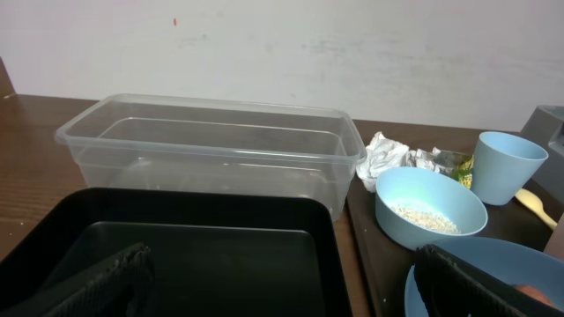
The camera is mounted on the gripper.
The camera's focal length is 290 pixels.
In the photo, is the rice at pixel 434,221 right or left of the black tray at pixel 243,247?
right
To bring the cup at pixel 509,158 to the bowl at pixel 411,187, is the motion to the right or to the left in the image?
left
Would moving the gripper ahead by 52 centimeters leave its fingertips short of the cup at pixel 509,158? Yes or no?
no
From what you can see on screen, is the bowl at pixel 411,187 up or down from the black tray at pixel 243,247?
up
